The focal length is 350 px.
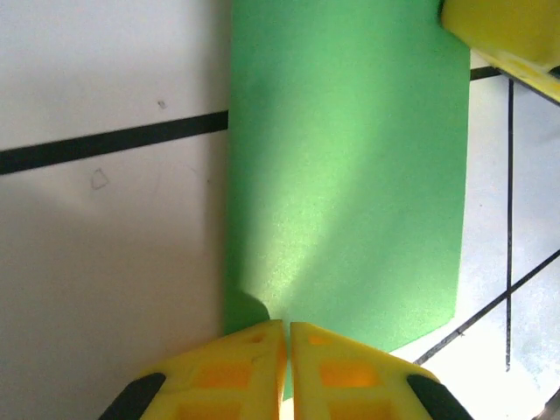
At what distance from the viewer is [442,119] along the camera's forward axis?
115 mm

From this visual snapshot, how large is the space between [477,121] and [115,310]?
133 mm

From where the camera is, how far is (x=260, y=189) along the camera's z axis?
0.274ft

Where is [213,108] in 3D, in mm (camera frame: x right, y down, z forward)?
(-14, -22, 75)

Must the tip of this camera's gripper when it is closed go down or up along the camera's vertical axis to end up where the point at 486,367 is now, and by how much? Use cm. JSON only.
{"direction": "down", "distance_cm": 4.0}

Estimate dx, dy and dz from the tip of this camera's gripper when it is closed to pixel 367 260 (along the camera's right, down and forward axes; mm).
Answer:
(26, -19, 13)

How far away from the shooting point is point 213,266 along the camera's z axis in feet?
0.264

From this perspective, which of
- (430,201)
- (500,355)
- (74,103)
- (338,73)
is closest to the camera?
(74,103)

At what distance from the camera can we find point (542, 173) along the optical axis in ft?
0.533

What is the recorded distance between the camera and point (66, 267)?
0.212 feet

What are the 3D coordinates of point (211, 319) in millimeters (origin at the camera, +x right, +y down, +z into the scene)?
(-16, 26, 82)

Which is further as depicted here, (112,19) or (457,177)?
(457,177)

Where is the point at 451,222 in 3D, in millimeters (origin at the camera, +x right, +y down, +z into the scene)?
(64, 4, 127)

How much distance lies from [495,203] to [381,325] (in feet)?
0.249

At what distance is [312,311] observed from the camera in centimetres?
9.7

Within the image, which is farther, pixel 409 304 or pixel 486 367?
pixel 486 367

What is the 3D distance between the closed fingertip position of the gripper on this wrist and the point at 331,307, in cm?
1.7

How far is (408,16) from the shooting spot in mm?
100

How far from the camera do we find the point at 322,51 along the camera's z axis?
0.285 ft

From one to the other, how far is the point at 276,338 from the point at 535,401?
21.2 cm

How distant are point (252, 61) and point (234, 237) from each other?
0.040 metres

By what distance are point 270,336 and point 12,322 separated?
1.97 inches

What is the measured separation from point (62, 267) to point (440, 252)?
0.118 metres

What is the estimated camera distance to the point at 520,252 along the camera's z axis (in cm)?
16.3

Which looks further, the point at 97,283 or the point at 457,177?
the point at 457,177

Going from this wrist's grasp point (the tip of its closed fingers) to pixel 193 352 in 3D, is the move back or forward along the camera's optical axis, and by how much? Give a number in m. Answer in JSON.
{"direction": "back", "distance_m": 0.021}

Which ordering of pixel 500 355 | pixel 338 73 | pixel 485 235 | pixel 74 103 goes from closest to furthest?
pixel 74 103, pixel 338 73, pixel 485 235, pixel 500 355
